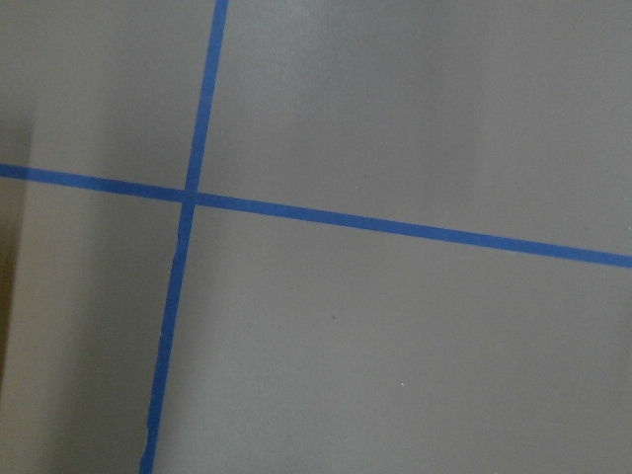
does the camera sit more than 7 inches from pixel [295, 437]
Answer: yes
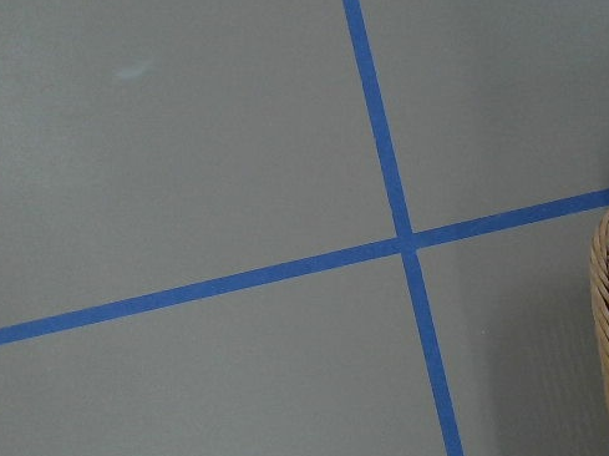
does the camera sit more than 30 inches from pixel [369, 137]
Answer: no
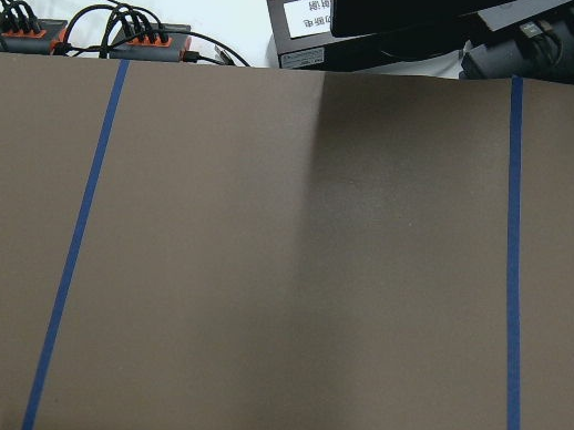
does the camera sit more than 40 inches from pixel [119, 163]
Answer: no
